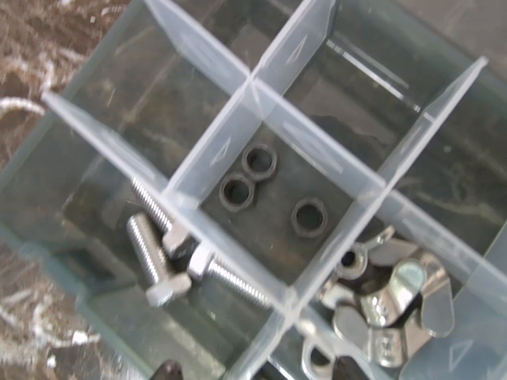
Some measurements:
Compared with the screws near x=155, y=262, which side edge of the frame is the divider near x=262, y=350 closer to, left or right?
right
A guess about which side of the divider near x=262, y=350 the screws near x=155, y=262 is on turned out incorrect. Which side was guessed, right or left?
right
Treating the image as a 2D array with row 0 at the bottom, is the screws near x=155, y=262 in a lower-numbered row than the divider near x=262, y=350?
no
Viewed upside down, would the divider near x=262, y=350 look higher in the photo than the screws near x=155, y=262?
yes
